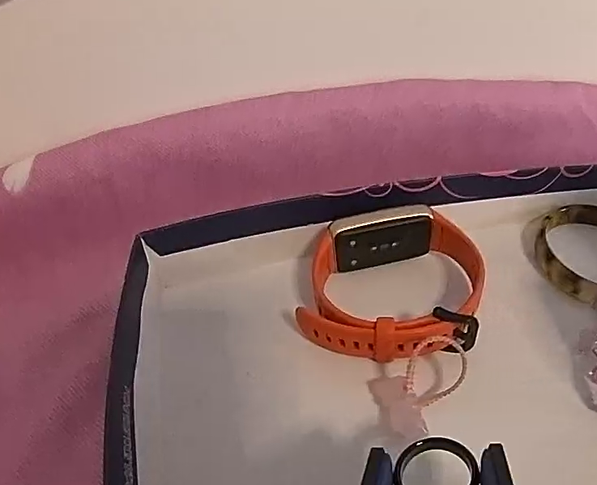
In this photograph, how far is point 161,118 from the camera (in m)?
0.260

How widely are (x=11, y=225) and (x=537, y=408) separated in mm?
280

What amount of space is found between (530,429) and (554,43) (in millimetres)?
225

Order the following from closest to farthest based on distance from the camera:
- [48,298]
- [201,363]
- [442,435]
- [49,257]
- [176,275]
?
[442,435] < [201,363] < [176,275] < [48,298] < [49,257]

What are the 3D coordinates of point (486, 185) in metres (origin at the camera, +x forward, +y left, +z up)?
(0.205, -0.080, 0.026)

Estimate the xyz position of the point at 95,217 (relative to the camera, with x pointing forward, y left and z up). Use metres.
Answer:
(0.261, 0.113, 0.018)

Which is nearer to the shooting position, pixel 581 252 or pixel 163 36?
pixel 581 252

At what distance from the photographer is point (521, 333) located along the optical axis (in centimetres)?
17.1

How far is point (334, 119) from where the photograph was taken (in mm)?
255

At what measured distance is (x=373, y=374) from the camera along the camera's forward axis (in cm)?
16.6

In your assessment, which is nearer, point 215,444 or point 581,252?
point 215,444

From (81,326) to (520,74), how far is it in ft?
0.884

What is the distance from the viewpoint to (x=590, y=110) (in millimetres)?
255

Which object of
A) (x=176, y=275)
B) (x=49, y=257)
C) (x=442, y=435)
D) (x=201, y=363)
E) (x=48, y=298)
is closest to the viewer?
(x=442, y=435)

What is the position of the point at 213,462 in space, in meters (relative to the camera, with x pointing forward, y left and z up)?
(0.150, 0.031, -0.069)

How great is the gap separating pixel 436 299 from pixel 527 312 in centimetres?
3.7

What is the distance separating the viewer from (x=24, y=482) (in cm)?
15.6

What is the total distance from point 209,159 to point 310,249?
0.084 m

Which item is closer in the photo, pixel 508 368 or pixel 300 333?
pixel 508 368

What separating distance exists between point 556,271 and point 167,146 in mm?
199

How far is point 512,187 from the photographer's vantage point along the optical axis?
0.207 metres

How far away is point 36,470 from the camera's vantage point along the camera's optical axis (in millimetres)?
159

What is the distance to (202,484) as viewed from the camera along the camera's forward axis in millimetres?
145
